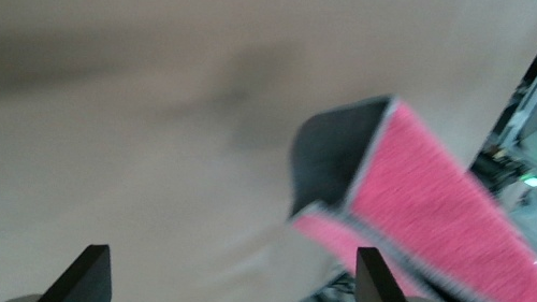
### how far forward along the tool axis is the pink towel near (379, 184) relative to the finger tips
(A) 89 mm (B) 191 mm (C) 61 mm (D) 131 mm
(D) 131 mm

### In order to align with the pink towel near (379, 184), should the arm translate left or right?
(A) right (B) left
(A) right

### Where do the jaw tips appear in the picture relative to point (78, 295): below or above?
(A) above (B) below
(A) above

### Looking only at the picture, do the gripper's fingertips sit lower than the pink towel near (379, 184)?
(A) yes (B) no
(A) yes

